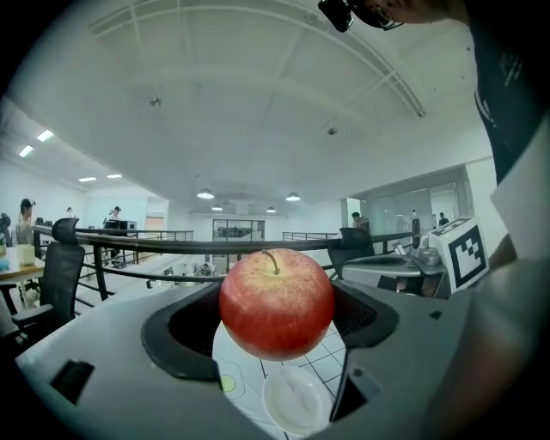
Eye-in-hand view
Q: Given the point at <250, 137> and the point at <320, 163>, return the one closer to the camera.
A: the point at <250, 137>
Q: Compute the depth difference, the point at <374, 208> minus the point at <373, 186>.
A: about 1.58 m
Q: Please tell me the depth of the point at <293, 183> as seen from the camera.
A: about 5.59 m
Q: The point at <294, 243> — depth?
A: about 0.90 m
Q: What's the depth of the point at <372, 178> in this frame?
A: about 2.95 m
